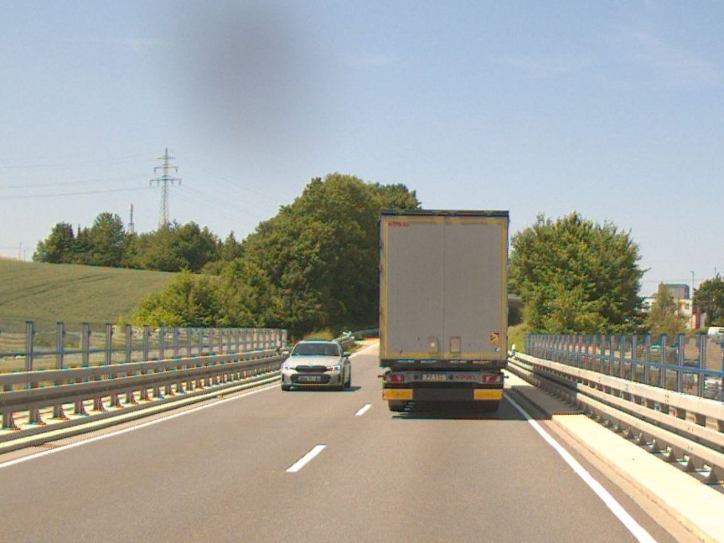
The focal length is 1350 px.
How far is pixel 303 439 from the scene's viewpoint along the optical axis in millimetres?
20949

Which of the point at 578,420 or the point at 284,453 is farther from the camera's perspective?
the point at 578,420

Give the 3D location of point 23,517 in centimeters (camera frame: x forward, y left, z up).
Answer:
(1220, 298, -207)

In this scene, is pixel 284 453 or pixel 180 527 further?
pixel 284 453

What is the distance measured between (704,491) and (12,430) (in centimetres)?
1173

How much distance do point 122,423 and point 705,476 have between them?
12910mm

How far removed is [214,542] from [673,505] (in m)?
4.36

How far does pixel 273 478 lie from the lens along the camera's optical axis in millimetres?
15425

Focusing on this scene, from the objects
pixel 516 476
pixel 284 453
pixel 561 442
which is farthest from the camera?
pixel 561 442

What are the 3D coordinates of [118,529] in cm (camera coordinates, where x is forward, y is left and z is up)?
(1135, 200, -204)

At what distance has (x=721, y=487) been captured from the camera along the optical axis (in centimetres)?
1353

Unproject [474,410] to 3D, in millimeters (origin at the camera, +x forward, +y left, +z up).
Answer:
(29050, -2426, -2849)

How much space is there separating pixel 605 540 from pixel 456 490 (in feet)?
12.1

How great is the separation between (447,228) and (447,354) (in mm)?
2306

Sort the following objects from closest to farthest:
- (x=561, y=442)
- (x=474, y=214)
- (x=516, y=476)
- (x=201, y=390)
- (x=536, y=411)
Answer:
(x=516, y=476) → (x=561, y=442) → (x=474, y=214) → (x=536, y=411) → (x=201, y=390)

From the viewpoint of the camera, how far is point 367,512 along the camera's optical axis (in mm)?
12483

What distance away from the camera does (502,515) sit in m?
12.2

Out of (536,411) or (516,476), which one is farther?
(536,411)

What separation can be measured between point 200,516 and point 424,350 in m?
14.2

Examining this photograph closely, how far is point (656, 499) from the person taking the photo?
13.2m

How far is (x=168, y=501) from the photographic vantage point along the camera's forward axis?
13.4m

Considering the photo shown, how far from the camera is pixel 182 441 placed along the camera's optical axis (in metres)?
20.7

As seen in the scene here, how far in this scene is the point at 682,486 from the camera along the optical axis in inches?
537
